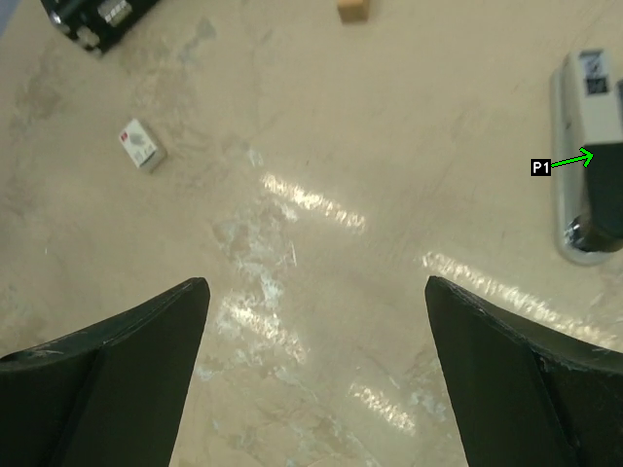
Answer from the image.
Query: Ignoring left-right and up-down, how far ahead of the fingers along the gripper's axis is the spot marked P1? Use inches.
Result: 4.4 inches ahead.
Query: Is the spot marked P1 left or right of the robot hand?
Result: Looks like right.
